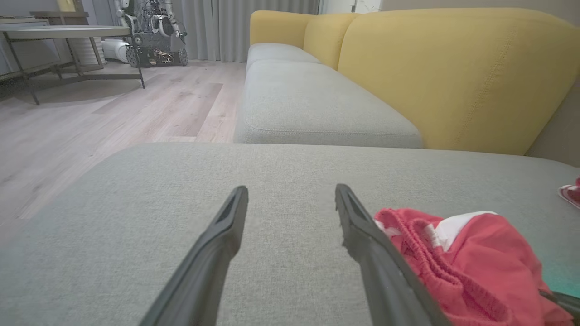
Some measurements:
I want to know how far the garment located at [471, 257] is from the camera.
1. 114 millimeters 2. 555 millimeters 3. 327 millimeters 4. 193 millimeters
4
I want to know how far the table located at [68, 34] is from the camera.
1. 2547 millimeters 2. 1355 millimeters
2
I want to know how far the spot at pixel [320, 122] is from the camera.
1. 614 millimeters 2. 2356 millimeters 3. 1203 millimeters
1
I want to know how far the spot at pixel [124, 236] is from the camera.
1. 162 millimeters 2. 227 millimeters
2
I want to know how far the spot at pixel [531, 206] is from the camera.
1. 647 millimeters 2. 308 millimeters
2
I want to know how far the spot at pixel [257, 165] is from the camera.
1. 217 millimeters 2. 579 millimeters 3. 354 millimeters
3
